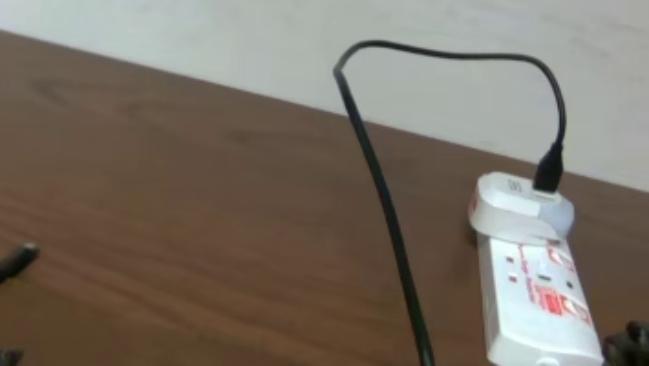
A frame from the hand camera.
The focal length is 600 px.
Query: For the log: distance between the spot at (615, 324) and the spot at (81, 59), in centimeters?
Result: 54.8 centimeters
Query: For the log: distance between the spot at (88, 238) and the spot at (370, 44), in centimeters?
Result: 33.7 centimeters
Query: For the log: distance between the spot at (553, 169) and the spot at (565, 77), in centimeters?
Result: 18.2 centimeters
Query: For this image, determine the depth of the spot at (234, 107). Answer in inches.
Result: 23.2 inches
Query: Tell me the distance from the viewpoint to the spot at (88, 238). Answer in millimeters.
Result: 375 millimeters
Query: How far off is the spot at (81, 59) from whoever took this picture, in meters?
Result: 0.616 meters
